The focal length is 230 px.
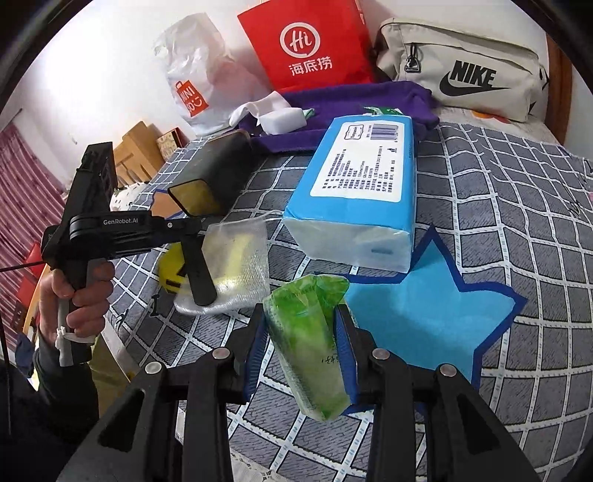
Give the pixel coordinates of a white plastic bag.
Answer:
[196,85]

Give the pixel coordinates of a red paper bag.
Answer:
(308, 45)

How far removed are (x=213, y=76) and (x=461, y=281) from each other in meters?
0.551

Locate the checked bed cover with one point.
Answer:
(500, 208)

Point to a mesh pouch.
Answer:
[237,267]

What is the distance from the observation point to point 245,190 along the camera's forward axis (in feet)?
0.975

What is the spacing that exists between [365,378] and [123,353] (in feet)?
0.914

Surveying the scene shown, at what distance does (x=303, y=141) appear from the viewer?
0.909 ft

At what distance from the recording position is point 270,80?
1.358 feet

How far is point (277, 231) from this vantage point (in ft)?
0.753

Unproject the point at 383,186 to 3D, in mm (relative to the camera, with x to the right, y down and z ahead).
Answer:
(55, -45, 143)

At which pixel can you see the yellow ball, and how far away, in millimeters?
[168, 271], 200 millimeters

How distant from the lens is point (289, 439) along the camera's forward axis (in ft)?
0.380

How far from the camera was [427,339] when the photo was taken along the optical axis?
0.127 m

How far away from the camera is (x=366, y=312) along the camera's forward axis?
0.154m

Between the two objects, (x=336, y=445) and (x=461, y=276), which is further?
(x=461, y=276)

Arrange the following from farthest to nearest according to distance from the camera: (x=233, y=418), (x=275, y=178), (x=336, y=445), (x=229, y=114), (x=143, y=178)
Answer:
(x=143, y=178) → (x=229, y=114) → (x=275, y=178) → (x=233, y=418) → (x=336, y=445)

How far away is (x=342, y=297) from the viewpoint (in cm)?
12.6

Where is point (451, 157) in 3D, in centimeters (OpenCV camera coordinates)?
(18.0, -11.4, 21.3)

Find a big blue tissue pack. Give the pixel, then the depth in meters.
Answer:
[356,193], 0.146 meters

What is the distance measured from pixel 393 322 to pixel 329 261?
73 mm

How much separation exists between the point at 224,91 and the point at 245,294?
1.540ft
